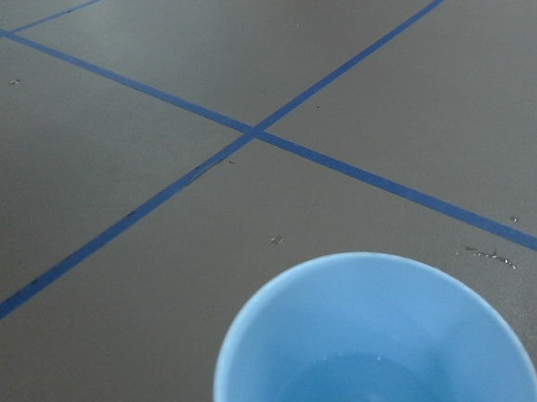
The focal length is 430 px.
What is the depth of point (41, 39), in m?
0.498
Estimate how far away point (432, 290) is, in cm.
12.5
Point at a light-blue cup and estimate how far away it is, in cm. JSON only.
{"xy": [358, 348], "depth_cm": 15.1}
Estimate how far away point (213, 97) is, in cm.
37.8
